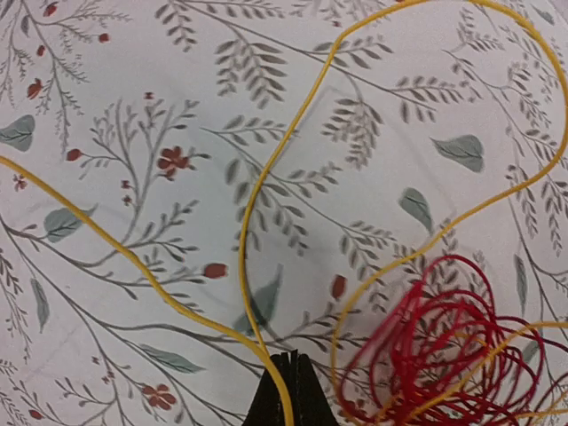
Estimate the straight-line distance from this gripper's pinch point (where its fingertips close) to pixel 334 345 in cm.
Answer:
2.8

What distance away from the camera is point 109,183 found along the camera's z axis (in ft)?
0.368

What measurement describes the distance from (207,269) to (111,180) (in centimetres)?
5.5

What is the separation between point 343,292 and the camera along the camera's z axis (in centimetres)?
11.7

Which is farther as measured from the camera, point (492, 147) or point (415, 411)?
point (492, 147)

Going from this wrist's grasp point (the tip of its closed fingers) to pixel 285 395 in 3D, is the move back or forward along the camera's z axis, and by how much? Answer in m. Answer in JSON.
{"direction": "back", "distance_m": 0.024}

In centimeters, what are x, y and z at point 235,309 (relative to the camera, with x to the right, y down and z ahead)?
(-2.0, 3.9, 11.4)

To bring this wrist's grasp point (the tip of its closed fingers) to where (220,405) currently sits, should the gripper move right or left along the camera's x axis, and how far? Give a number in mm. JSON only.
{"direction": "left", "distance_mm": 30}

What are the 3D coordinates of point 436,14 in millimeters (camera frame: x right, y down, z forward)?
(81, -105, 124)

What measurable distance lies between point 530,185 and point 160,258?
184 millimetres

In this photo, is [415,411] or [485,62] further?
[485,62]

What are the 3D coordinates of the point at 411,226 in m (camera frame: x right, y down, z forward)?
(0.053, 0.007, 0.119)

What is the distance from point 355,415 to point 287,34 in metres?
0.174

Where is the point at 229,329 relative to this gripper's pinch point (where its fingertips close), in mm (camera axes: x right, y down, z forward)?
(-23, -6, 18)

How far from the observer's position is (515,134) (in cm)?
12.5

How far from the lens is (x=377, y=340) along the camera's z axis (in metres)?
0.114

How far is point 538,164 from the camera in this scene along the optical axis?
12.5cm

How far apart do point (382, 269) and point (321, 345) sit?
0.040 meters

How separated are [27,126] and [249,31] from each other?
0.396 ft

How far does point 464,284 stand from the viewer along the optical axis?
0.394 ft

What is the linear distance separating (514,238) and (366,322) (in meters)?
0.089

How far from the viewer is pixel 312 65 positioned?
0.390 ft

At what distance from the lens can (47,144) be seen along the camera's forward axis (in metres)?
0.110

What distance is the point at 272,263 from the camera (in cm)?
11.6
